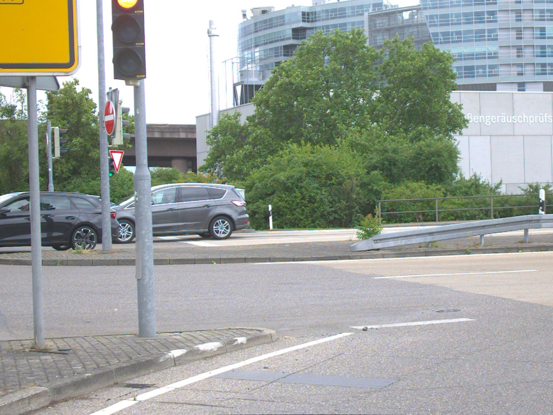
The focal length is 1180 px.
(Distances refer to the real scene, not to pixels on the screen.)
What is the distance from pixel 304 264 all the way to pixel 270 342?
11734 millimetres

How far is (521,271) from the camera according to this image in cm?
2049

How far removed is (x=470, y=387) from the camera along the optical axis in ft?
29.3

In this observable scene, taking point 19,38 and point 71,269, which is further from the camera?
point 71,269

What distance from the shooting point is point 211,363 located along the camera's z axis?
10.2 m

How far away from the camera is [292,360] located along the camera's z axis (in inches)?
411

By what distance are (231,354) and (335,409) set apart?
2.75 metres

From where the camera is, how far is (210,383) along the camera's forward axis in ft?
30.1

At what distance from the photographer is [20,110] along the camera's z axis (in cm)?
6395

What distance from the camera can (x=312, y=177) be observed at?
51115 mm

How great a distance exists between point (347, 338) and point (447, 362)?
1.96m

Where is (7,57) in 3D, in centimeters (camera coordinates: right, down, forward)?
(-229, -127, 1013)

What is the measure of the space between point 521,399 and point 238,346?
319 cm

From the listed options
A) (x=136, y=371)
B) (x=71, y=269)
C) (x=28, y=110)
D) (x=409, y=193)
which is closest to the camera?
(x=136, y=371)

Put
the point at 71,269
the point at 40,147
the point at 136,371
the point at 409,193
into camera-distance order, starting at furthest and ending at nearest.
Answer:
1. the point at 40,147
2. the point at 409,193
3. the point at 71,269
4. the point at 136,371

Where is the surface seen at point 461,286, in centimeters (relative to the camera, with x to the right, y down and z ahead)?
(282, 120, 1794)

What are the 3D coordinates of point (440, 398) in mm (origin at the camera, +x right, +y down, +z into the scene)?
(1168, 1351, 8426)

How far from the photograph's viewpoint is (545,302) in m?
15.4

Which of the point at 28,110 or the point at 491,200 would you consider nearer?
the point at 491,200

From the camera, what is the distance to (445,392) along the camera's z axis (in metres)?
8.71

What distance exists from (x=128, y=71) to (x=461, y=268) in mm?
12043

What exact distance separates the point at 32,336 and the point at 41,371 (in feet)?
11.3

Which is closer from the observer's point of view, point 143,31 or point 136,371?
point 136,371
